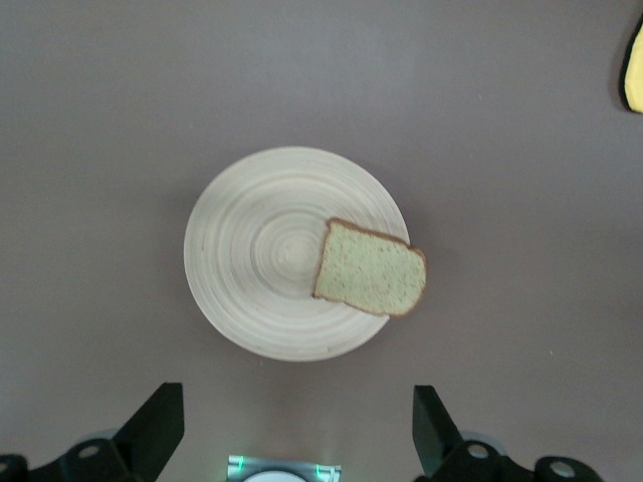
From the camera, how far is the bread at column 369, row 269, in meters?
approx. 0.514 m
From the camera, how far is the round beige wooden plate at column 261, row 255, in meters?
approx. 0.543 m
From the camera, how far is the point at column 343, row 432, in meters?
approx. 0.654 m
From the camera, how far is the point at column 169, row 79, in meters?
approx. 0.481 m
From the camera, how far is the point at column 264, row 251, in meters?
approx. 0.542 m
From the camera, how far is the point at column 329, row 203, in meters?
approx. 0.515 m
